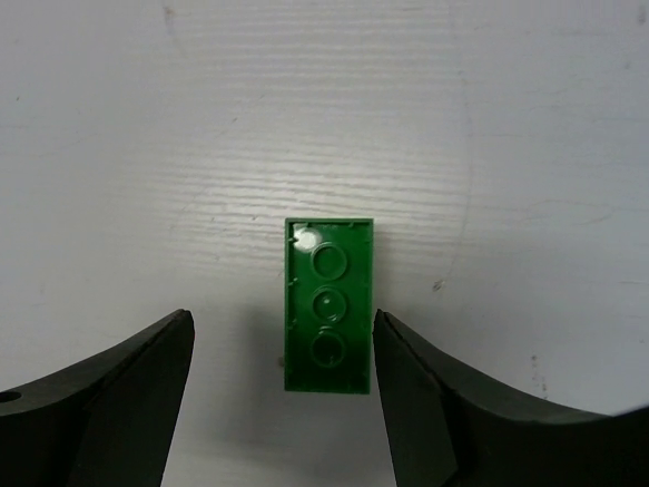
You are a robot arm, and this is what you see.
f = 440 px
the dark green lego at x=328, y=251 sideways distance from gripper: right by 16mm
the dark green lego offset from fingertips along pointing direction: 25mm
